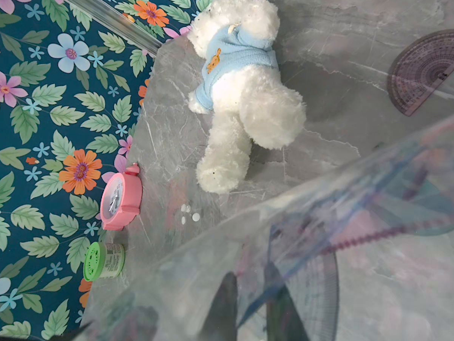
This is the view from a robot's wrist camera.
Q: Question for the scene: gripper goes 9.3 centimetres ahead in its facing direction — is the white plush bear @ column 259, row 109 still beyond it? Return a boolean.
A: True
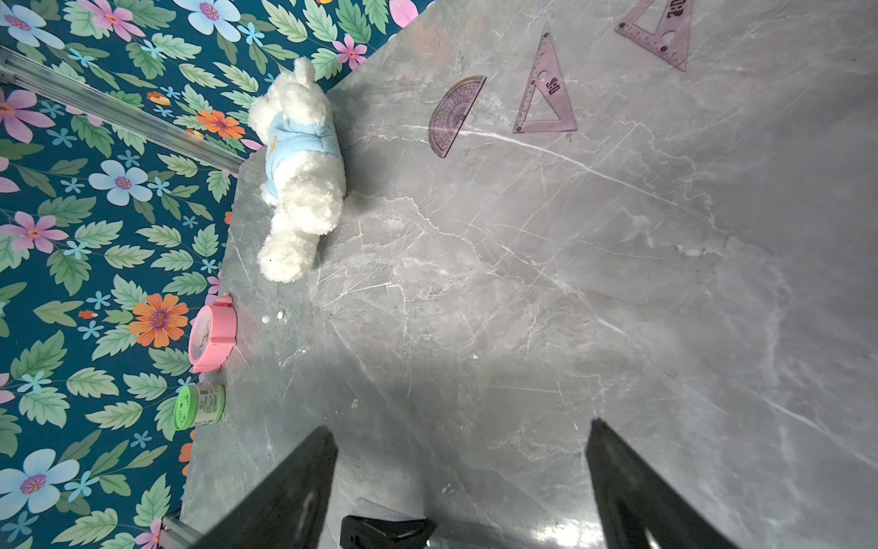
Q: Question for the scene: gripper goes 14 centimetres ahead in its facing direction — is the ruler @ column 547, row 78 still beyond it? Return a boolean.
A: True
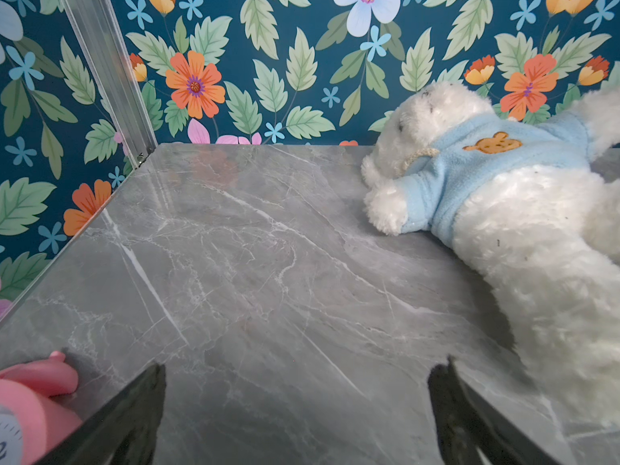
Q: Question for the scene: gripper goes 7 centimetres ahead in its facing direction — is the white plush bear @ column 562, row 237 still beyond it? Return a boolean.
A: True
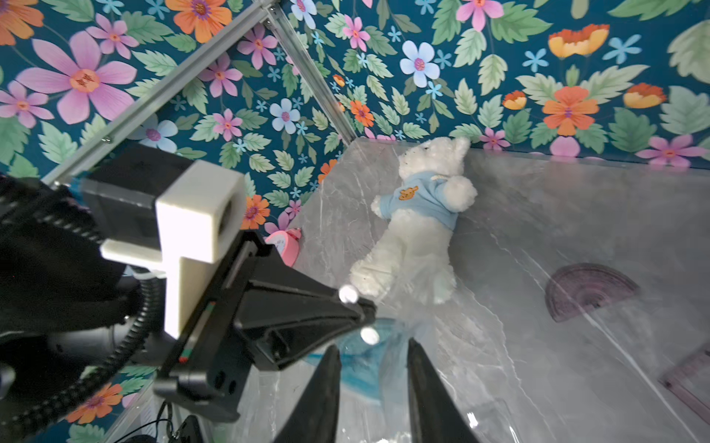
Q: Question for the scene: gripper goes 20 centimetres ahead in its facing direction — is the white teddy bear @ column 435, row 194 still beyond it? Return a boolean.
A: True
